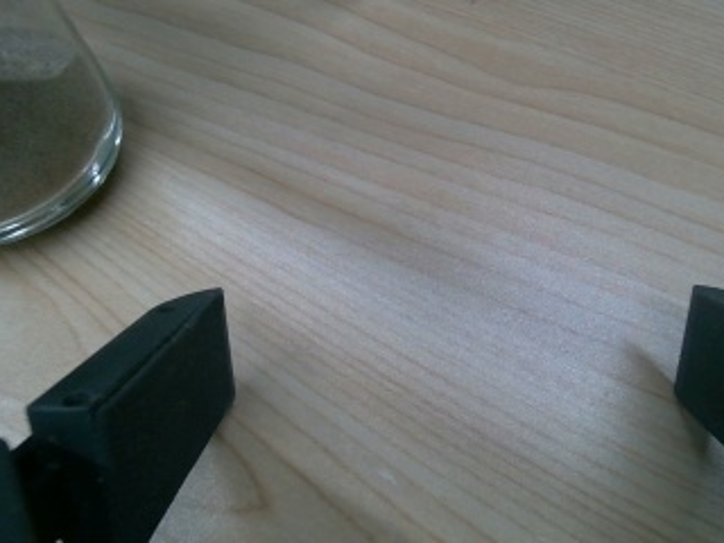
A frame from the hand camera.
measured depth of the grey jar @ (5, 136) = 0.098 m
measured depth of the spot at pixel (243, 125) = 0.135 m
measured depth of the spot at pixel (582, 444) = 0.089 m
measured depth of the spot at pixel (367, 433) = 0.094 m
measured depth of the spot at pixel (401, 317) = 0.104 m
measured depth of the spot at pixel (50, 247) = 0.121 m
